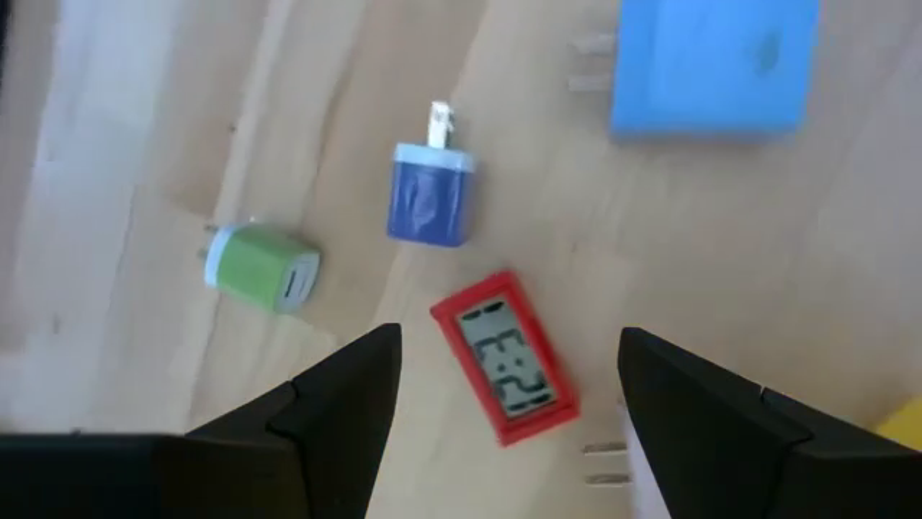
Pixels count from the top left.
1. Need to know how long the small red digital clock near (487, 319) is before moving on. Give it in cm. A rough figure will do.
6 cm
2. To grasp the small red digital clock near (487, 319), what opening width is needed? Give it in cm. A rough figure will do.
3 cm
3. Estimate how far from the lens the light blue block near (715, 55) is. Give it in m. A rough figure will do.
0.14 m
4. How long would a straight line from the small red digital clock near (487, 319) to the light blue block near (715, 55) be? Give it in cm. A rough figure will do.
12 cm
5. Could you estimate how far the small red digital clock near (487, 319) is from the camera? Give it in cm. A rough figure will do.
18 cm
